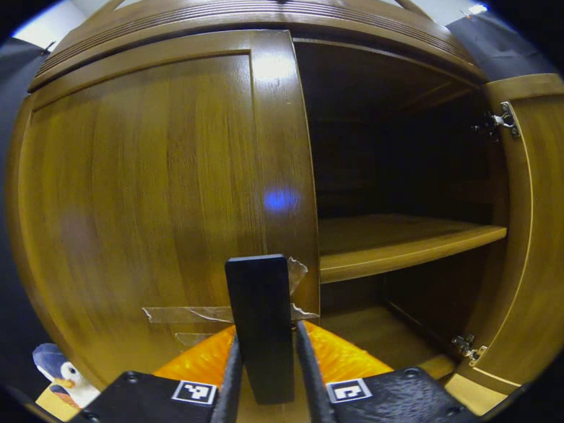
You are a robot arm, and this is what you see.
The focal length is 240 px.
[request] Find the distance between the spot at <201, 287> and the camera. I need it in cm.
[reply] 12.6
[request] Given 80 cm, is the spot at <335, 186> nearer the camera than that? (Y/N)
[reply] Y
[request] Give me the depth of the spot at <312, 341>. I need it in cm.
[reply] 10.7
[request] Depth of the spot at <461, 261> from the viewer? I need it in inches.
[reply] 10.5
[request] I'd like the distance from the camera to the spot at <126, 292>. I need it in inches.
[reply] 4.7
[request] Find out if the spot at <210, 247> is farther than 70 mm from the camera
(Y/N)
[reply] Y
